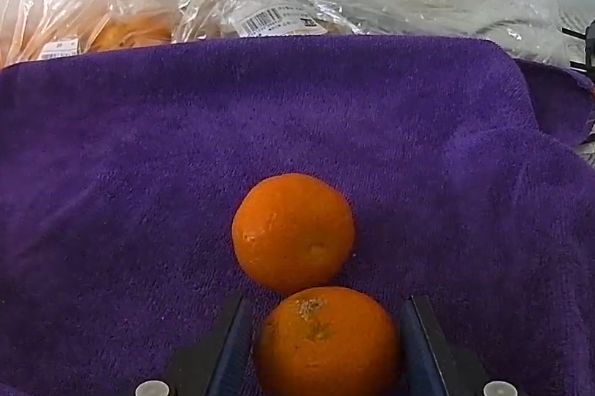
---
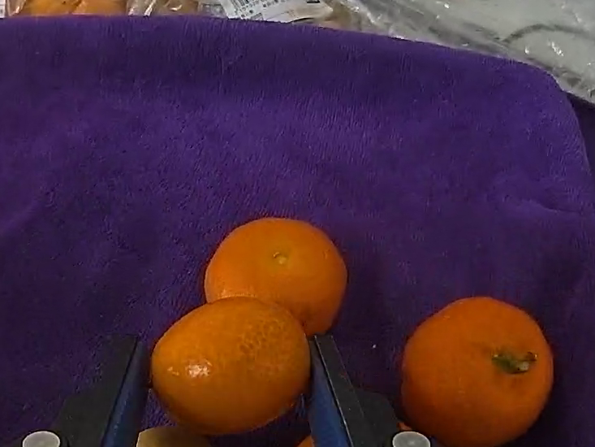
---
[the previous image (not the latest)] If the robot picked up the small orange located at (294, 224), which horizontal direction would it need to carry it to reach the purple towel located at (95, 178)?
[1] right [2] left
[2] left
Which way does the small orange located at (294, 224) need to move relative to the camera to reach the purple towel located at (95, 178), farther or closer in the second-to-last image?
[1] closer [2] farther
[2] farther
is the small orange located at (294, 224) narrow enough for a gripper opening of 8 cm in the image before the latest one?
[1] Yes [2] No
[1] Yes
